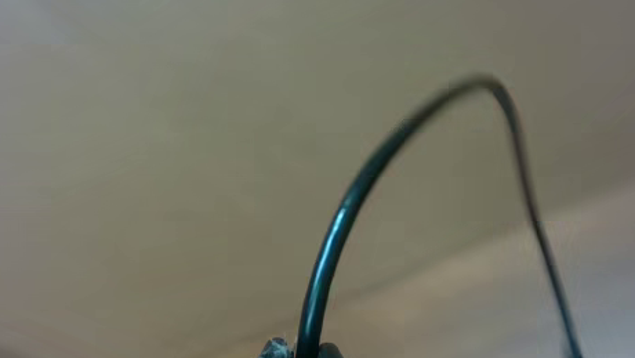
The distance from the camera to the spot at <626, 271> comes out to 518 millimeters.
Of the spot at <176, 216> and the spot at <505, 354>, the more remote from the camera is the spot at <176, 216>.
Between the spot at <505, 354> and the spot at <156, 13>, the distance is 552 millimeters.
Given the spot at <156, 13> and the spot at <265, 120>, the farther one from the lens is the spot at <265, 120>.
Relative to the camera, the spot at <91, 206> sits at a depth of 612 millimeters.
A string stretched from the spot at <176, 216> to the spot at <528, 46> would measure 490 millimeters.
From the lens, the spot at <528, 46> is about 489 millimeters away.
